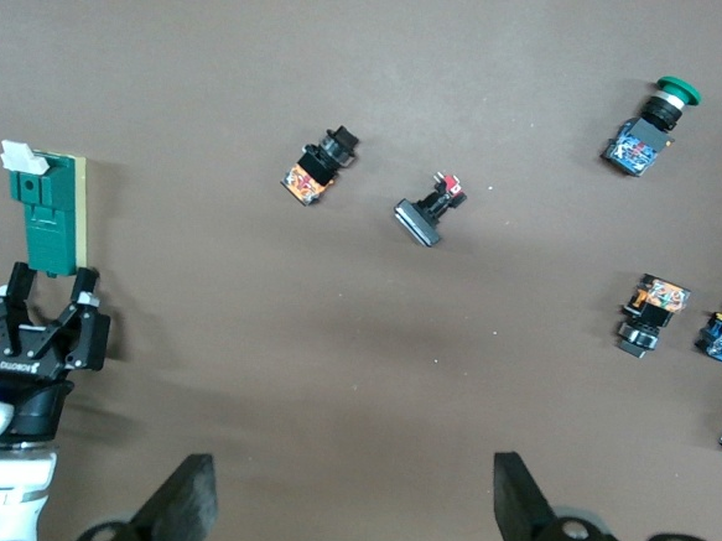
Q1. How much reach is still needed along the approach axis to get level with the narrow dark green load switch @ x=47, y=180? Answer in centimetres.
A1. 30.3 centimetres

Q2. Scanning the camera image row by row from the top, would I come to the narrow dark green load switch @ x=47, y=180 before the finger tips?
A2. yes

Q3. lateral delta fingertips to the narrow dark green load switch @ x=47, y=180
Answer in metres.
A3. left by 0.301 metres

